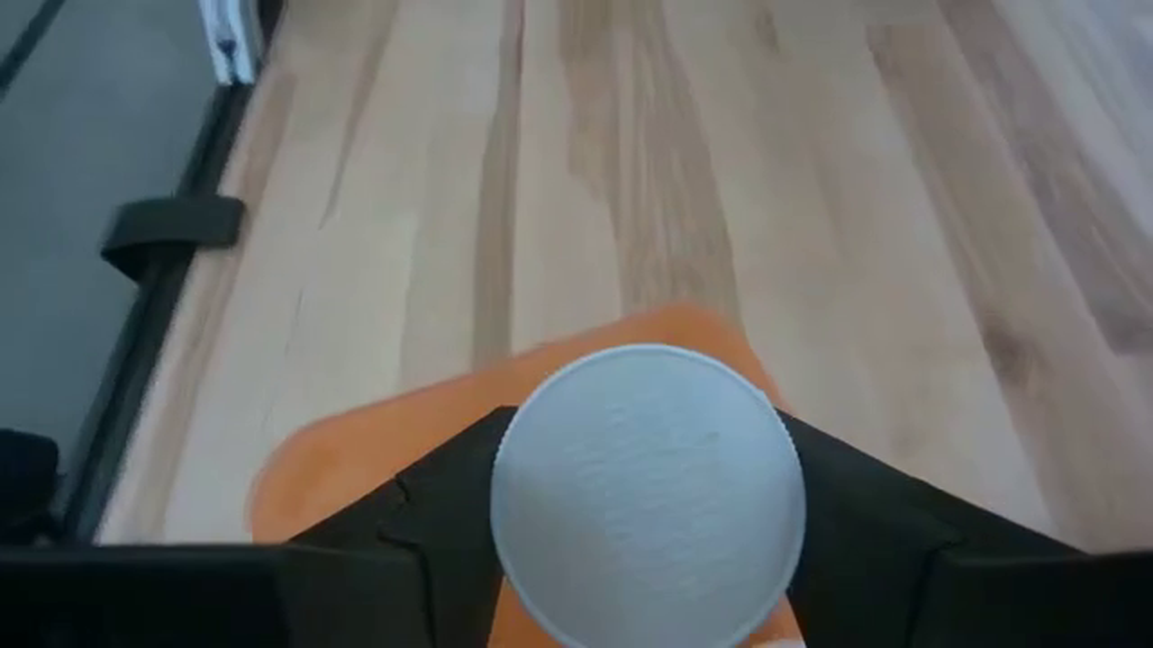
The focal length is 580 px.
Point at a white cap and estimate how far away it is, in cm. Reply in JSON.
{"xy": [651, 488], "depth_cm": 7.9}
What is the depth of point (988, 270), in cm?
22.7
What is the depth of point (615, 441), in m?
0.080
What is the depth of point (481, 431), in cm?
9.1
